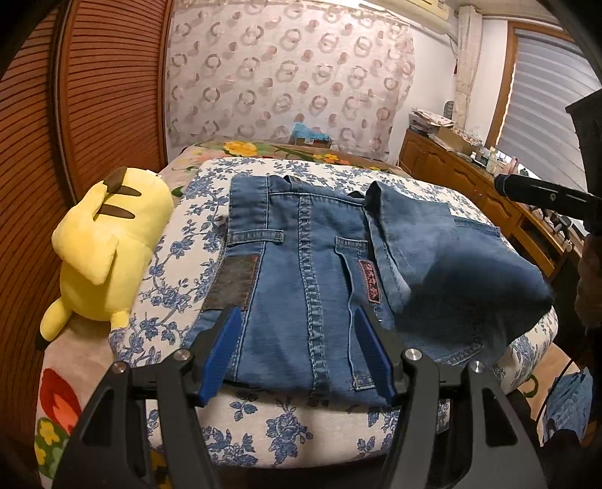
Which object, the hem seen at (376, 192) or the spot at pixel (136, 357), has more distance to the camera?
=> The hem seen at (376, 192)
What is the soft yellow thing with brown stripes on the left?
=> A plush toy
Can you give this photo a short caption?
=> Folded denim on a blue-flowered surface
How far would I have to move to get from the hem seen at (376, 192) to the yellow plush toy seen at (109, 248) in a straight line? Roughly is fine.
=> 0.44 m
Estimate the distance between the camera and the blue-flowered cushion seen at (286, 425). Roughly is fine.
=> 0.12 m
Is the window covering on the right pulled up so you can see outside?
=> No, it's closed
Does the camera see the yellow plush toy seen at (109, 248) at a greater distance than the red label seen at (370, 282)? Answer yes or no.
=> Yes
